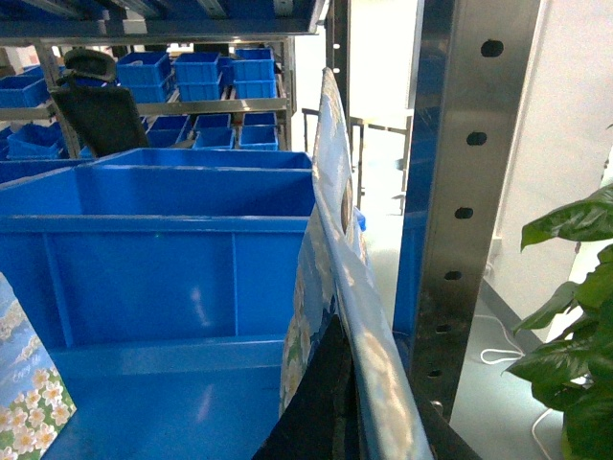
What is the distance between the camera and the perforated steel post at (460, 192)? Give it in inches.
9.9 inches
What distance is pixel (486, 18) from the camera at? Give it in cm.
20.6 centimeters
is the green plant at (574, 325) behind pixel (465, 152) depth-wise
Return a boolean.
True
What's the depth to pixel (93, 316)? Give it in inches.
17.0 inches
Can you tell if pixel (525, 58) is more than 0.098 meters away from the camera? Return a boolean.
True
